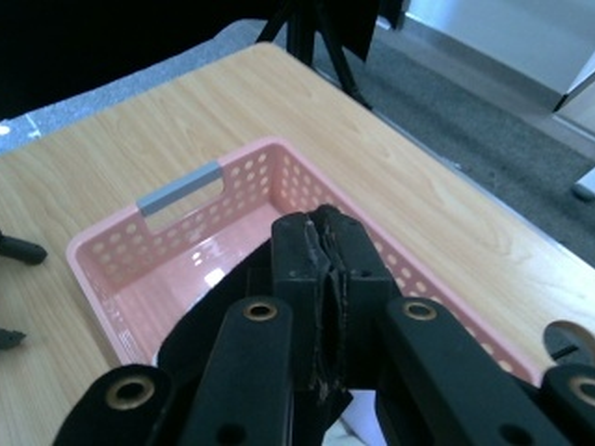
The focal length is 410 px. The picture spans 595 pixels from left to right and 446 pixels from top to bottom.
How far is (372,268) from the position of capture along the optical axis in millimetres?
82

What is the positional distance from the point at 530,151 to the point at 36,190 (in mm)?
1419

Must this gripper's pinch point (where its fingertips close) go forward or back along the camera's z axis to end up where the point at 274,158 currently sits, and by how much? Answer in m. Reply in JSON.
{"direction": "forward", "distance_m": 0.280}

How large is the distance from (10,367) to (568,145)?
1.597 metres

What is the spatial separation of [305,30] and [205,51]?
477 mm

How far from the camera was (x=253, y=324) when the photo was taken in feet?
0.222

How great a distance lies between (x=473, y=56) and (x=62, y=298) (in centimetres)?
167.5

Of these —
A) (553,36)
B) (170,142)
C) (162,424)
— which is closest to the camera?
(162,424)

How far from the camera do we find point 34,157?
464mm

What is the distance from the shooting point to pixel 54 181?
17.51 inches

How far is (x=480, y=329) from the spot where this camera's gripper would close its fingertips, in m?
0.219

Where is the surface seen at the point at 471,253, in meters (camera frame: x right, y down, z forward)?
(0.173, 0.031, 0.411)

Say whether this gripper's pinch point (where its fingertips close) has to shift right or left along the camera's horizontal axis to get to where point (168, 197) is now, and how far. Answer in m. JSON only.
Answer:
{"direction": "left", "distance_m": 0.114}

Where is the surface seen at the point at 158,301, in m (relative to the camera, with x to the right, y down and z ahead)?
(-0.127, 0.072, 0.365)

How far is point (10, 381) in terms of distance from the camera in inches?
12.69

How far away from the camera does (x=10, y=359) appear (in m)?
0.332

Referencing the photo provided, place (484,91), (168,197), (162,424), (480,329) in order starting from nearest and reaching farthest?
(162,424)
(480,329)
(168,197)
(484,91)

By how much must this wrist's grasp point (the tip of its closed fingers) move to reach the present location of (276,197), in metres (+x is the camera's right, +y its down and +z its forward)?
(-0.027, -0.033, 0.315)

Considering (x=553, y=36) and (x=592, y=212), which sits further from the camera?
(x=553, y=36)

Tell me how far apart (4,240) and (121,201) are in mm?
115

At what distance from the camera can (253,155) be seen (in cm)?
37.4

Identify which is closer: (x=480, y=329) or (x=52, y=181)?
(x=480, y=329)

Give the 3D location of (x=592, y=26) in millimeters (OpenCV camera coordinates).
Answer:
(900, -601, 1273)

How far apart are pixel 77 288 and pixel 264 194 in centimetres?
20.3

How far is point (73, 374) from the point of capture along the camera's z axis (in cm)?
32.8

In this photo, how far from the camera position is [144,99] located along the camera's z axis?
1.741ft

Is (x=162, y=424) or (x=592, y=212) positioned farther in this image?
(x=592, y=212)
